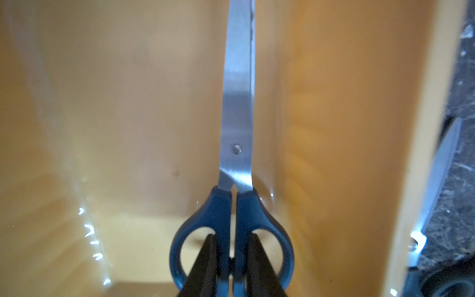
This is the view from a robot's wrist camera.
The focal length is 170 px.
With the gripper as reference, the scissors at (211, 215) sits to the left.
